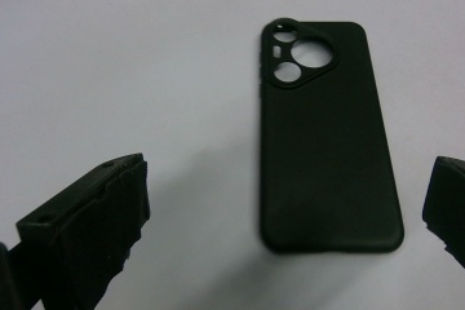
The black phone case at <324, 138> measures 3.0 inches across.
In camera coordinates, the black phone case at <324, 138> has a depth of 6.7 inches.
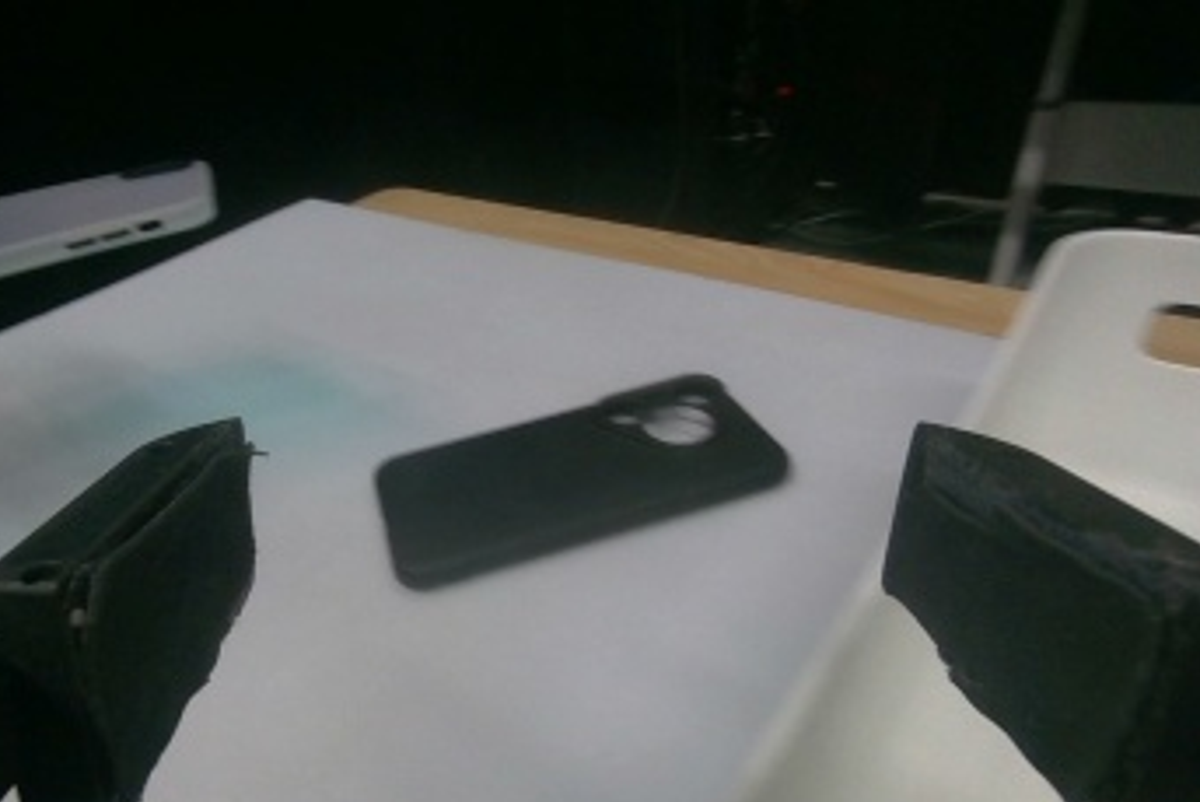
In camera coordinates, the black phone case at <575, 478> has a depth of 12.2 inches.
